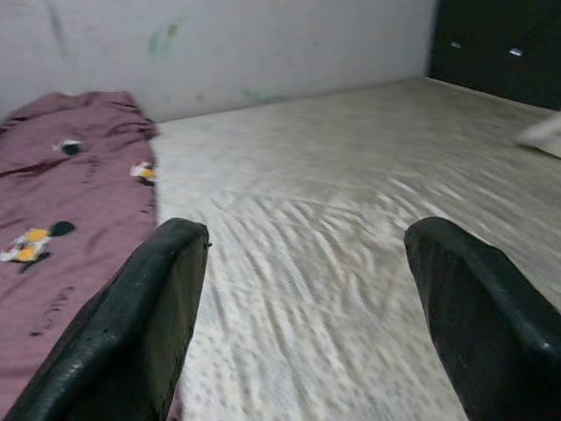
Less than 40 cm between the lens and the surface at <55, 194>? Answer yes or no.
no
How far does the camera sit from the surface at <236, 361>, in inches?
18.6
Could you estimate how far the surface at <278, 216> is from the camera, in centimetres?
75.1
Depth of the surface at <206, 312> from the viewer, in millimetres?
547
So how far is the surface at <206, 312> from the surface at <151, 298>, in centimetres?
51.2
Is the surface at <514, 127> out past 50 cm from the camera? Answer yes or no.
yes
